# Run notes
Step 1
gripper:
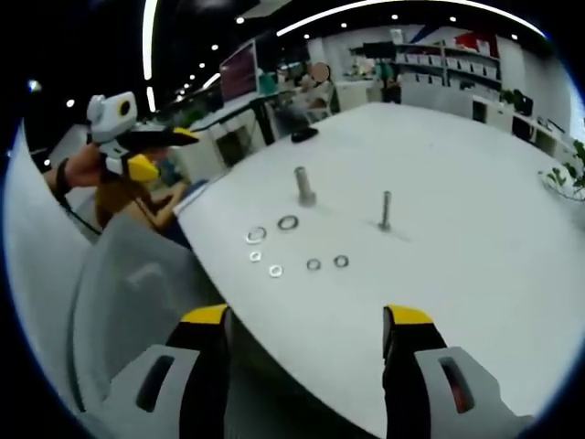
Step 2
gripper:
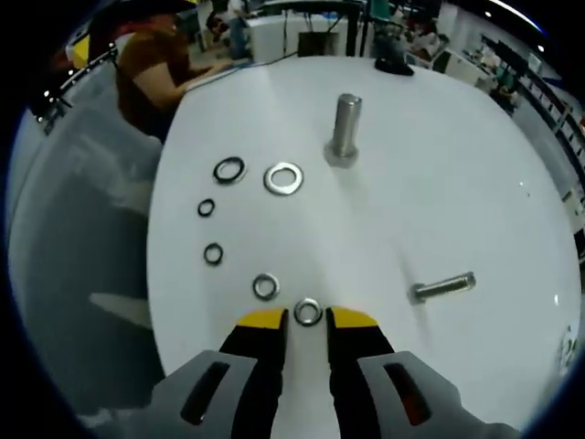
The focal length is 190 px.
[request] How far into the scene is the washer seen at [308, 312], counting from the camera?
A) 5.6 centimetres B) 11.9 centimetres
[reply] B)
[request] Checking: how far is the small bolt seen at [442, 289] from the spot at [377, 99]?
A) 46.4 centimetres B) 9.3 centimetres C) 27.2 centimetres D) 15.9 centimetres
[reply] C)
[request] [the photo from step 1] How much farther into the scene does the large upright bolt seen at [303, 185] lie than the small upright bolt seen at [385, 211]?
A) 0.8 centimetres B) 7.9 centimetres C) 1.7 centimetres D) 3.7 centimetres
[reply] B)
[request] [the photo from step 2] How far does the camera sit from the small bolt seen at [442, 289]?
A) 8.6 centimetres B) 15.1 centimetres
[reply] A)
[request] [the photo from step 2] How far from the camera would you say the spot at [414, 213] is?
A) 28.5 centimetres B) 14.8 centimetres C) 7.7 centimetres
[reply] B)
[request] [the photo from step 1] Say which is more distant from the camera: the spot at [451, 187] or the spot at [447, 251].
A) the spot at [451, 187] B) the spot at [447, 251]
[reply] A)
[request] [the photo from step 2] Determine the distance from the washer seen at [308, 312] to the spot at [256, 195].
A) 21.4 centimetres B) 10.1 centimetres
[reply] B)
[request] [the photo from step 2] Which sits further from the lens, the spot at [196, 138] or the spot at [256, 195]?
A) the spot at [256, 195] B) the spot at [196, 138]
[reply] B)
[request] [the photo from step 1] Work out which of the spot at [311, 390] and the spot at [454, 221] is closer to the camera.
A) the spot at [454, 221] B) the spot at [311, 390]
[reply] B)
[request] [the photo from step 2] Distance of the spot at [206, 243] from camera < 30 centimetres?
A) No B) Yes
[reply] B)
